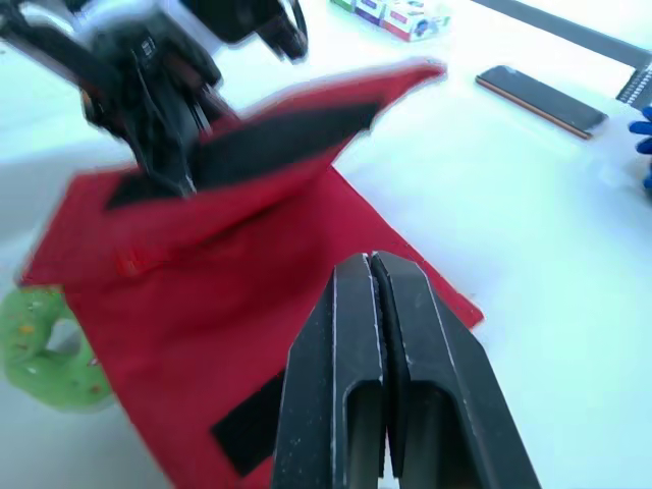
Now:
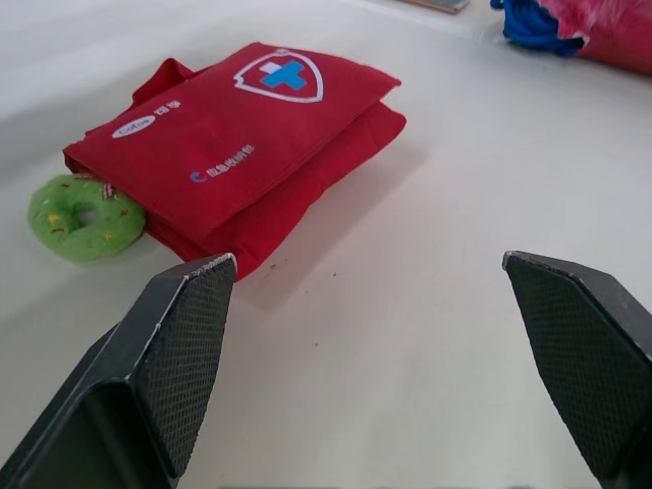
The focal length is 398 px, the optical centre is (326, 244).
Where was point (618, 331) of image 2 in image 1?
on the gripper
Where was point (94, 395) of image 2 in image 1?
on the gripper
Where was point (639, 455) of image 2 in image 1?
on the gripper
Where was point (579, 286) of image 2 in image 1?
on the gripper
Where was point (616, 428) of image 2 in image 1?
on the gripper
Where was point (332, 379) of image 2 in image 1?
out of view
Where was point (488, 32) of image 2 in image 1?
[623, 176]
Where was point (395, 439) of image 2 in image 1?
out of view
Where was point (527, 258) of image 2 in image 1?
on the gripper
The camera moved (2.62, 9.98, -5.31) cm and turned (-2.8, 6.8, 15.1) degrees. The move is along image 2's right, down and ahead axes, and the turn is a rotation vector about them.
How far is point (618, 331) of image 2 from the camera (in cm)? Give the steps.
In image 1: it moves with the camera, so can't triangulate
Estimated depth: about 6.3 cm
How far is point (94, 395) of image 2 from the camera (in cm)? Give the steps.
In image 1: it moves with the camera, so can't triangulate
Estimated depth: about 5.5 cm
